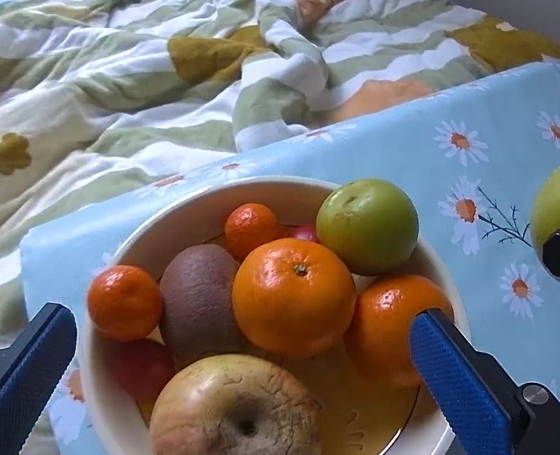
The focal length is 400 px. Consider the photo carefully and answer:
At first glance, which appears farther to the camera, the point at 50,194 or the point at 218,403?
the point at 50,194

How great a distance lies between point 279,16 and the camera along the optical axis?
0.643m

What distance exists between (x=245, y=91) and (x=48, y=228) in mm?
327

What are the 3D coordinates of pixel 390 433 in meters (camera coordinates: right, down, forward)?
(0.061, 0.111, 0.188)

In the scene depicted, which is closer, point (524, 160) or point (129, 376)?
point (129, 376)

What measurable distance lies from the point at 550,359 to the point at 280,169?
0.243 meters

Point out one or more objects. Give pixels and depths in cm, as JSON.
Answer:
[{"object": "cream bowl", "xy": [118, 419], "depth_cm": 16.5}, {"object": "green apple", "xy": [367, 218], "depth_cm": 18.7}, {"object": "wrinkled apple", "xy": [235, 434], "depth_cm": 13.6}, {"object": "brown kiwi", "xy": [196, 303], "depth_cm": 18.6}, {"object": "flowered quilt", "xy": [53, 109], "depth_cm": 51.0}]

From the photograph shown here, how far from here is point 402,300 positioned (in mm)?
178

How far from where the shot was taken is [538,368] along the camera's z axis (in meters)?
0.213

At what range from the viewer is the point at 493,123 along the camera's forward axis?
1.114ft

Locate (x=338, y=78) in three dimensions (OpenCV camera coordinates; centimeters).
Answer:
(10.6, -25.7, 65.6)

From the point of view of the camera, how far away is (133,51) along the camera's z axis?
1.929 ft

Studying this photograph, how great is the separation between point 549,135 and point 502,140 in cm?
7.6

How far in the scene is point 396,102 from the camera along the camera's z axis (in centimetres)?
56.0

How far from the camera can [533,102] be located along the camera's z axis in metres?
0.369

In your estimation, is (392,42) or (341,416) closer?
(341,416)

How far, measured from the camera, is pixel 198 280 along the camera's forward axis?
19.3 cm

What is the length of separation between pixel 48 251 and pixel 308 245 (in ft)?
0.590
